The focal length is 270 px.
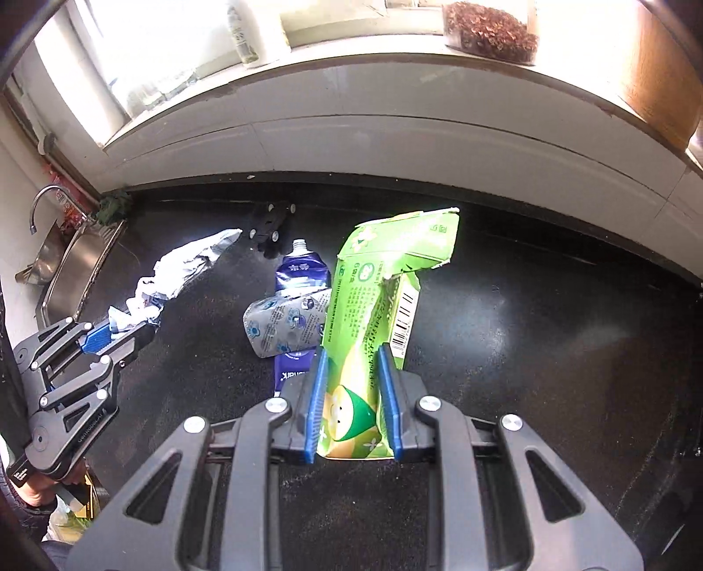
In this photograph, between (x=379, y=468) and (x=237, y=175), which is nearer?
(x=379, y=468)

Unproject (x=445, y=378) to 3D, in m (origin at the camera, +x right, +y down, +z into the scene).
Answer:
(0.074, 0.073, 0.201)

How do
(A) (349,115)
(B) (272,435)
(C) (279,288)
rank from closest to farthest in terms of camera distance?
(B) (272,435) → (A) (349,115) → (C) (279,288)

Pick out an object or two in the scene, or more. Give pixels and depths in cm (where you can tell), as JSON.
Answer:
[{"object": "torn green carton", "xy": [377, 299], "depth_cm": 11.4}, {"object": "tap", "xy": [34, 211]}]

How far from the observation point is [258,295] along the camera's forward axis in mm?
270

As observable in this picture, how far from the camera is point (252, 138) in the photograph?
25.6cm

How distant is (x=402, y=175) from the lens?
0.810ft

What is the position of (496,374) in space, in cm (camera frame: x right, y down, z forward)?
(11.8, 7.1, 19.2)

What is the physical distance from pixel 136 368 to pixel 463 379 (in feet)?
1.246

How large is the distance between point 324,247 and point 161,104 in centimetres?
33.8

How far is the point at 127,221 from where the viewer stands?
0.437m

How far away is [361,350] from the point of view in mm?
109

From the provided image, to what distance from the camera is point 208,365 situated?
0.243m

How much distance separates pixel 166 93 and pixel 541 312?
52.9 centimetres

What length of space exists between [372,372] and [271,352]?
5.69 inches

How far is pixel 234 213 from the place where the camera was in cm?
34.0

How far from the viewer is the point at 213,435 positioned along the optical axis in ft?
0.208

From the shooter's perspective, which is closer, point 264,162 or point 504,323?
point 504,323
